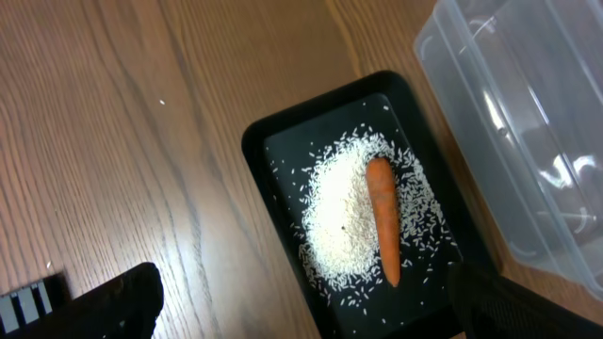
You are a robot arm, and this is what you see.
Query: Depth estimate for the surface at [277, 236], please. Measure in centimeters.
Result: Close to 33.7 centimeters.
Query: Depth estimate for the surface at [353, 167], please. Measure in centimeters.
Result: Close to 34.7 centimeters.
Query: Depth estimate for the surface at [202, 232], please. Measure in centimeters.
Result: Close to 33.4 centimeters.
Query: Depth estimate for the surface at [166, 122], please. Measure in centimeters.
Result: Close to 34.7 centimeters.
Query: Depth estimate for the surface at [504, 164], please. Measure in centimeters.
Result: Close to 28.8 centimeters.
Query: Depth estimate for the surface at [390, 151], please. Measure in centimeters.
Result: Close to 35.2 centimeters.
